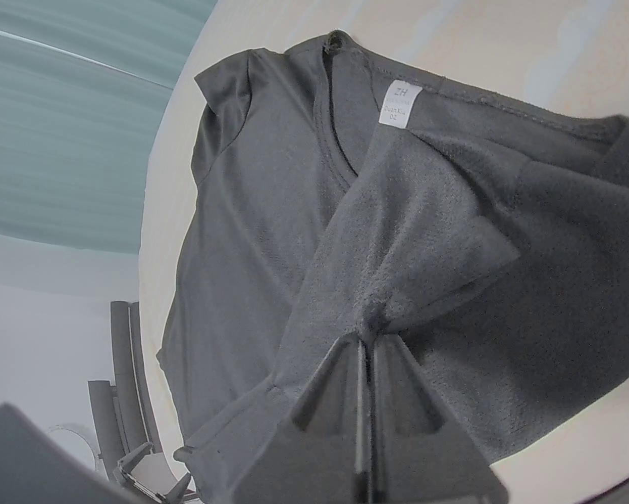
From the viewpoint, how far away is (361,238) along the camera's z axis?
0.374 feet

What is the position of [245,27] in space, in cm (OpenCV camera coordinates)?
(-13.5, -36.3, 33.7)

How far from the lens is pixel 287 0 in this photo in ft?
0.75

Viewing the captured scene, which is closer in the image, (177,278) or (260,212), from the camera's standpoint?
(260,212)

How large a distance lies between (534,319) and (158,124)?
74.33 inches

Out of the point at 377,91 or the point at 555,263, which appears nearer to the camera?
the point at 555,263

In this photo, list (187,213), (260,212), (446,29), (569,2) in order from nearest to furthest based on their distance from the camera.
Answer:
(569,2), (446,29), (260,212), (187,213)

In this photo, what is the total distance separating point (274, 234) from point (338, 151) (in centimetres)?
7.6

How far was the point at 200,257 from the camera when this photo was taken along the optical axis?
12.05 inches

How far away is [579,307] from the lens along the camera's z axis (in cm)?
5.5

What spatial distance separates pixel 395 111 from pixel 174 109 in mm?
994

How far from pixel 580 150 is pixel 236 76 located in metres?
0.29

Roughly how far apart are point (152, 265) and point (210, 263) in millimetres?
543

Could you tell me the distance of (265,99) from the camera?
0.22 m

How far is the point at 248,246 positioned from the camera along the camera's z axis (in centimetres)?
21.7

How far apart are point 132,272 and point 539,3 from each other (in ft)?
9.56

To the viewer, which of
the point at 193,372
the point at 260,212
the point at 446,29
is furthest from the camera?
the point at 193,372

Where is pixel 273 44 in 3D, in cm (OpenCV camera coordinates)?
(-5.5, -22.3, 23.4)

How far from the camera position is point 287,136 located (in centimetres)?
18.5

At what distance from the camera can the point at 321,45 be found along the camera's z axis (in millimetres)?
154

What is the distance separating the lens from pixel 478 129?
0.08 metres

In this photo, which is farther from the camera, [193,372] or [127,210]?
[127,210]

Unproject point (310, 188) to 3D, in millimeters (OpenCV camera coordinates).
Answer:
(-3, -39, 162)
